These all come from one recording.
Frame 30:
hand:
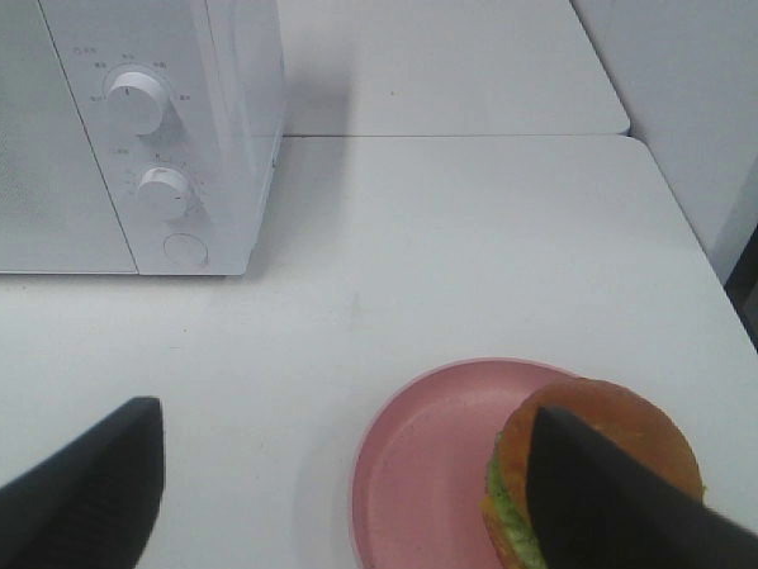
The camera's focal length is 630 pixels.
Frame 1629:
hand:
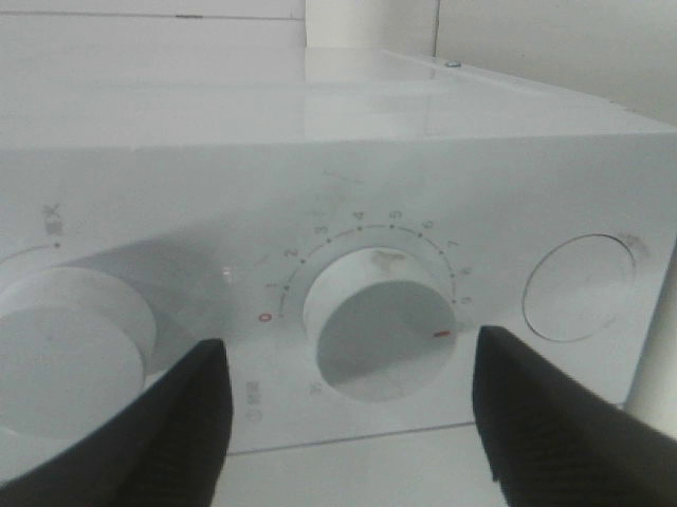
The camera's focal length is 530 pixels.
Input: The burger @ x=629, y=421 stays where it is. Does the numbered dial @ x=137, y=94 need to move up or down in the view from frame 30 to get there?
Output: down
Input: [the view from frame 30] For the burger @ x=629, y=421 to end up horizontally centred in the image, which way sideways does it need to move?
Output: left
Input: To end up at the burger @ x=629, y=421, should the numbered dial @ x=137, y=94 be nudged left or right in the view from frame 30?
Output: right
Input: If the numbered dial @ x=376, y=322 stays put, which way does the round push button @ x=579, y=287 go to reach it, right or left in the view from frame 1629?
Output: left
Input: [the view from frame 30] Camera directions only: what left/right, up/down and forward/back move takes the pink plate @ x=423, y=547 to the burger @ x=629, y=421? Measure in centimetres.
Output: right by 9.7 cm, up by 8.8 cm, back by 5.7 cm
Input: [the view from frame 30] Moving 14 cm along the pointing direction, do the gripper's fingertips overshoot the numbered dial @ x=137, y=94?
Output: nope
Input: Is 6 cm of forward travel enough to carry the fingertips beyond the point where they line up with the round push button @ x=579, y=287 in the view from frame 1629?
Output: yep
